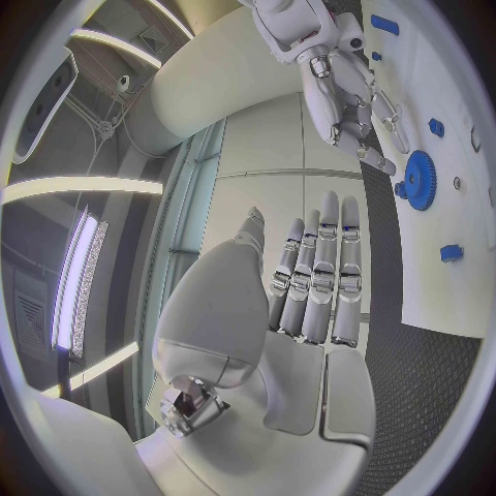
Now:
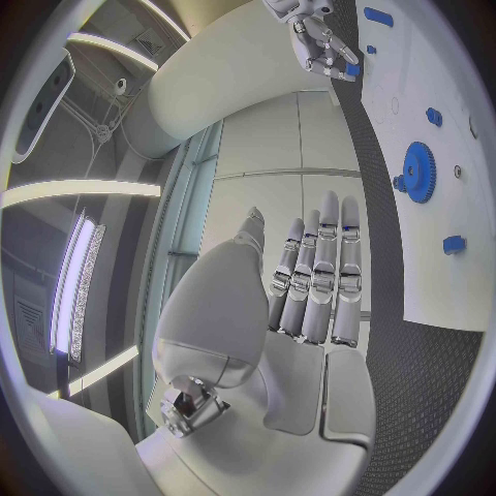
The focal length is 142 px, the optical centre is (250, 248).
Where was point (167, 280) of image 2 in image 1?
[168, 278]
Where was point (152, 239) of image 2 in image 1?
[153, 236]
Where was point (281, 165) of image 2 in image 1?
[283, 166]
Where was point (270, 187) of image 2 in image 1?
[271, 187]
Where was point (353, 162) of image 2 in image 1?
[355, 165]
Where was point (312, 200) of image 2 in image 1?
[312, 200]
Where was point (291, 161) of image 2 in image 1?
[293, 162]
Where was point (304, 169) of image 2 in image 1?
[305, 170]
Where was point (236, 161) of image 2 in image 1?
[238, 160]
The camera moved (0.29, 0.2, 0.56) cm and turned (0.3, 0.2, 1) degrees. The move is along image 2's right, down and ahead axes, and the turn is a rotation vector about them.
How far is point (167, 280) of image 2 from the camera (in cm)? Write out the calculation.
Match in image 1: (168, 278)
Lens distortion: too large to triangulate
Estimated depth ≈ 162.0 cm
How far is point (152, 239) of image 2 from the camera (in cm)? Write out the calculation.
Match in image 1: (153, 236)
Lens distortion: too large to triangulate
Estimated depth ≈ 148.0 cm
